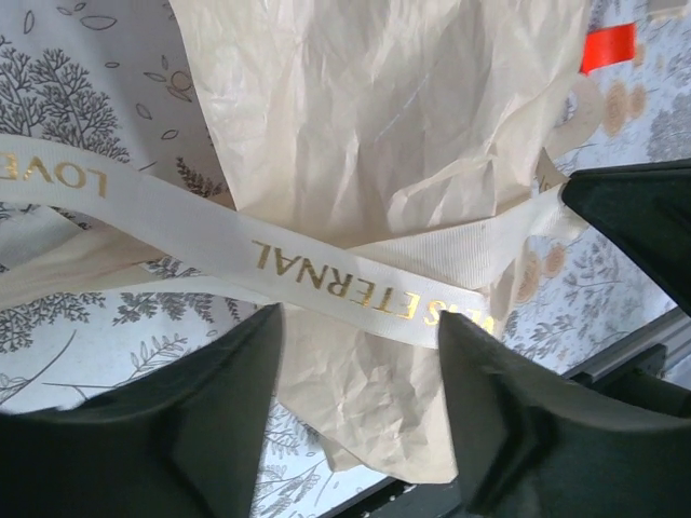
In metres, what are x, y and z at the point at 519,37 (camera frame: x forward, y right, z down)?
(0.139, 0.053, -0.068)

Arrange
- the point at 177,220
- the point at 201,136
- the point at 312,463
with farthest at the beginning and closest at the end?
1. the point at 312,463
2. the point at 201,136
3. the point at 177,220

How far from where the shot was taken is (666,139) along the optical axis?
45.4 cm

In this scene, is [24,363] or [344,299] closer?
[344,299]

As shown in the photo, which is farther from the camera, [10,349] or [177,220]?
[10,349]

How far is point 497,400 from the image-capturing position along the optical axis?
0.273ft

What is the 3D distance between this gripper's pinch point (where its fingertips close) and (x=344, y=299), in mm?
9

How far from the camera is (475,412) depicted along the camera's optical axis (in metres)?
0.099

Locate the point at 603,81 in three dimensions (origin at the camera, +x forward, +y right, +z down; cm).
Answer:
(36.4, 20.8, -14.4)

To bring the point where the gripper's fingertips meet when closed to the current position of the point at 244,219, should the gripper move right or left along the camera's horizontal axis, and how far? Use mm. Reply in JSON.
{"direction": "left", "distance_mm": 35}

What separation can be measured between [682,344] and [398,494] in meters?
0.505

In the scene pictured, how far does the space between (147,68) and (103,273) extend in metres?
0.080

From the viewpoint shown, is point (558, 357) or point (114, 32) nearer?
point (114, 32)

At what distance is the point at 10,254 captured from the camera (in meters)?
0.166

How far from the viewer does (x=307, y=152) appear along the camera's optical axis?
146mm

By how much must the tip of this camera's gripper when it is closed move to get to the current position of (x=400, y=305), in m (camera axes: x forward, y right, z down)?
(0.006, 0.013, -0.005)

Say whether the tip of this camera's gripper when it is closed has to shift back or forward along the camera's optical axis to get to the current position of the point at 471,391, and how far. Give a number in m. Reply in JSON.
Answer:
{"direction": "back", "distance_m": 0.045}

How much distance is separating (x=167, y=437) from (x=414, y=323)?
0.342 feet

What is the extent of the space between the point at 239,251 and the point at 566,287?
1.097 feet

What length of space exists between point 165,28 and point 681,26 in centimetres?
47.9

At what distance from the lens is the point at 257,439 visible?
0.387 feet

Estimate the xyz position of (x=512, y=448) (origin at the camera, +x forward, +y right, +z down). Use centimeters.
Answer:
(7.5, 2.8, 3.1)

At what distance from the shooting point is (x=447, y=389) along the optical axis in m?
0.132

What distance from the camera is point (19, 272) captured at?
168 mm

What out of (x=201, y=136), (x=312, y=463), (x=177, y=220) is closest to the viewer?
(x=177, y=220)

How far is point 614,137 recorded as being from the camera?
39.2 centimetres

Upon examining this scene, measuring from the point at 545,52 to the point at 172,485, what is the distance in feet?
0.498
